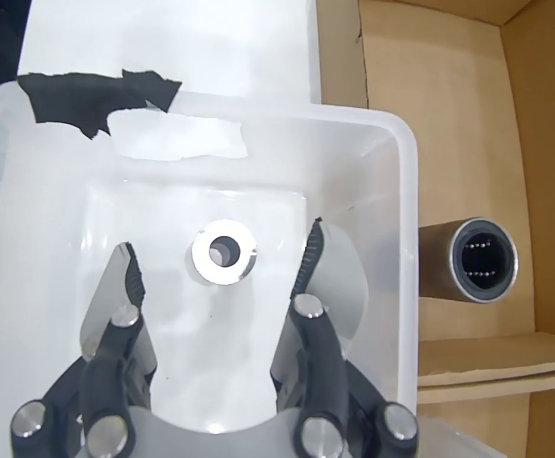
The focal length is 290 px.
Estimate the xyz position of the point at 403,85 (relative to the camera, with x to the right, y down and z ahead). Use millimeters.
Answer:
(109, -126, 269)

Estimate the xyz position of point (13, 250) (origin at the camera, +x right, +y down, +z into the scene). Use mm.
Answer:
(-135, 10, 123)

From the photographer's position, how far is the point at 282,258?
0.225m

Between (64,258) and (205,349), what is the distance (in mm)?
122

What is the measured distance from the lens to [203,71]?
0.748 feet

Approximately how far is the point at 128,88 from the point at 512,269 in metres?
0.232

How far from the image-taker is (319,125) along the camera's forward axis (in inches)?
5.81

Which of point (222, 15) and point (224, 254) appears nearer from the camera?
point (224, 254)

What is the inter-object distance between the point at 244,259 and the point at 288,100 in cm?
14.9

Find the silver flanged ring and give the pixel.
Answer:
[207,266]

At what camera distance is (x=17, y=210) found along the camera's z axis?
12.7cm

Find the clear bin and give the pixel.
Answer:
(403, 274)

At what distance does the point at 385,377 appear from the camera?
14.1 cm

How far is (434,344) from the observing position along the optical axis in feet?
0.770

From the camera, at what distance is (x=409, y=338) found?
0.137 m

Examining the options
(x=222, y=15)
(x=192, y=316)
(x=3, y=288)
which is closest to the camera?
(x=3, y=288)

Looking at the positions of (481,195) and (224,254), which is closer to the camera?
(224,254)

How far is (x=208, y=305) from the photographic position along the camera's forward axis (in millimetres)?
206
